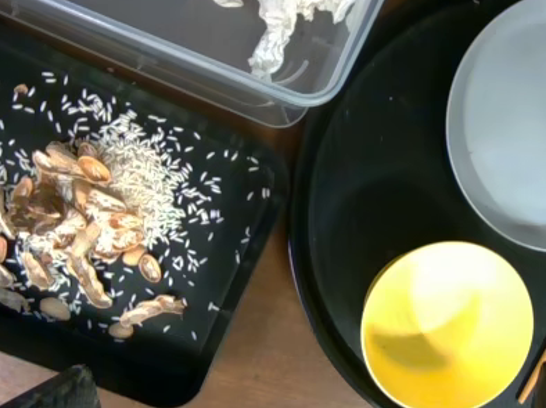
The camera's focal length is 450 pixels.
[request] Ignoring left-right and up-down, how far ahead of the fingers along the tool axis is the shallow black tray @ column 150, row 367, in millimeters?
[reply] The shallow black tray @ column 150, row 367 is 176 mm ahead.
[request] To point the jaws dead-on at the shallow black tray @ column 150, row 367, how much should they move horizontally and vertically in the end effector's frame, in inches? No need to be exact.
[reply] It's 5 in to the left and 6 in down.
